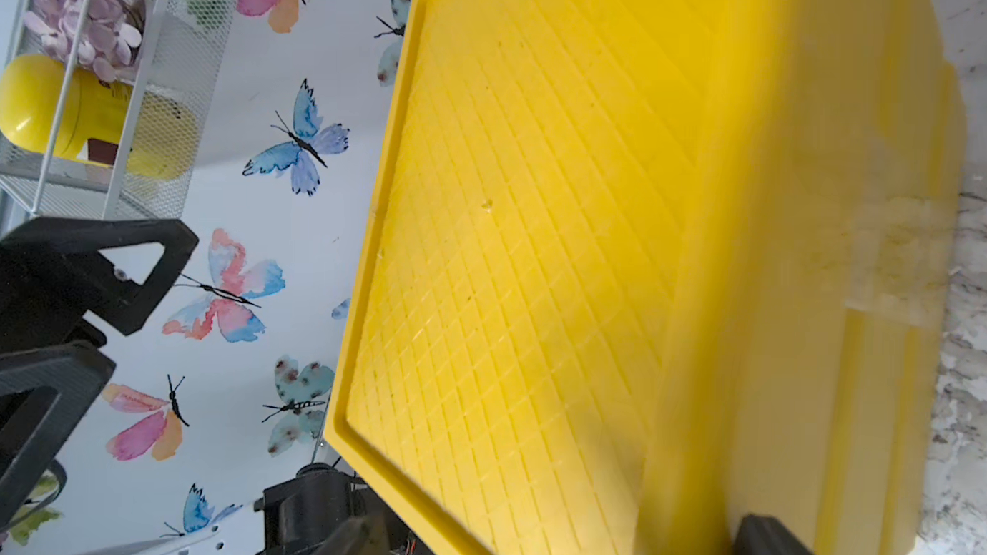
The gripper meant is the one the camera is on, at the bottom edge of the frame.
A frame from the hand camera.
<question>Is 0.7 inches more than the distance from the fingertips to the pulled-out yellow plastic drawer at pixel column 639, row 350? Answer yes or no.</question>
<answer>No.</answer>
